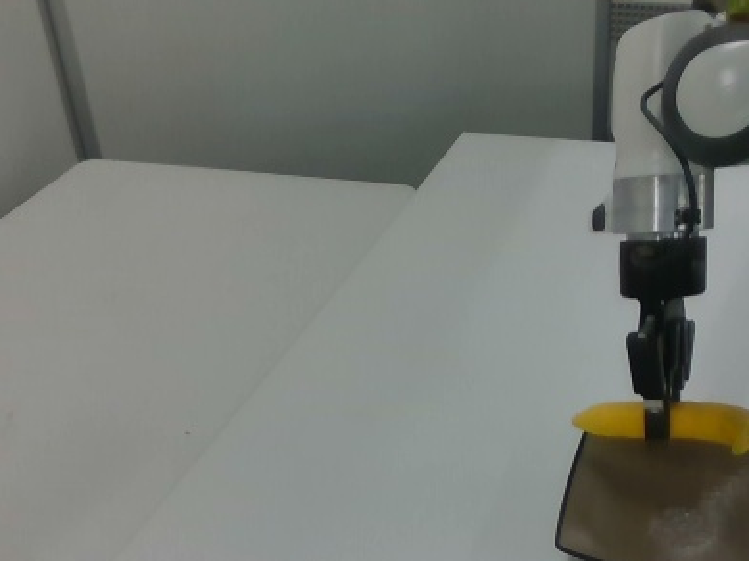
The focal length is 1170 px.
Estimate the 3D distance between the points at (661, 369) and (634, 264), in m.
0.10
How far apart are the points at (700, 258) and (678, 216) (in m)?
0.05
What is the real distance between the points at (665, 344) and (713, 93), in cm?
23.8
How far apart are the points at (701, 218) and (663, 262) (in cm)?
4.9
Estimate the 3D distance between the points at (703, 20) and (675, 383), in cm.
31.4
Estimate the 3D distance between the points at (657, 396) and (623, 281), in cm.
10.7
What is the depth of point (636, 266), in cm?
102.3
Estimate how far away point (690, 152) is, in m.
0.91
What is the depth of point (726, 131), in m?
0.87
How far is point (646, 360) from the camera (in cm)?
101.1
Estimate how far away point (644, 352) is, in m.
1.01
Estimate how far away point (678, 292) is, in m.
1.01
